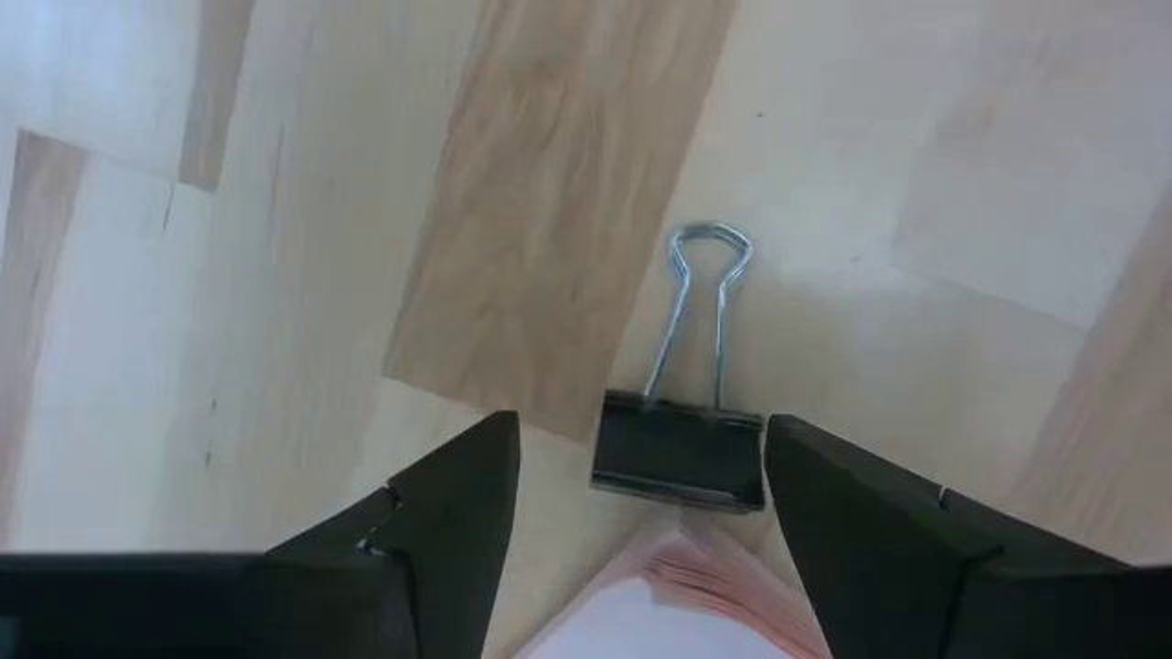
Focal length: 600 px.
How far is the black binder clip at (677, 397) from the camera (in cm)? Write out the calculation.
Actual size ≈ 5.5 cm
Opposite edges: (677, 231), (677, 502)
Size in the image = 502 − 231 = 271 px
Depth = focal length × actual size ÷ size in the image = 600 × 5.5 ÷ 271 = 12.2 cm
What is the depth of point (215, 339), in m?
0.129
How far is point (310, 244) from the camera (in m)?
0.124
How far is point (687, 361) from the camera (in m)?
0.123
